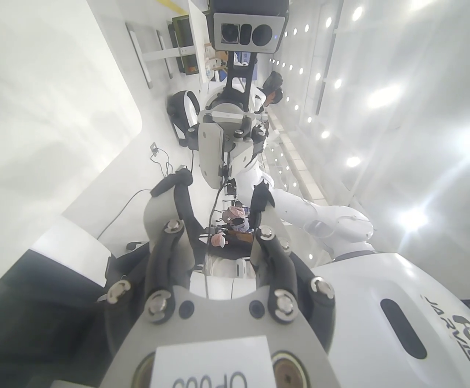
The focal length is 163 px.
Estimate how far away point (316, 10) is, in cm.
465.2
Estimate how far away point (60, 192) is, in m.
0.273
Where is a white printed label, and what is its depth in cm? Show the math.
Position in the image: (212, 364)
Endpoints: (153, 361), (271, 361)
Size in the image = 271 - 153 = 118 px
Actual size: about 3.3 cm
Depth = focal length * actual size / size in the image = 163 * 3.3 / 118 = 4.6 cm
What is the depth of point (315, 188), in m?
5.537
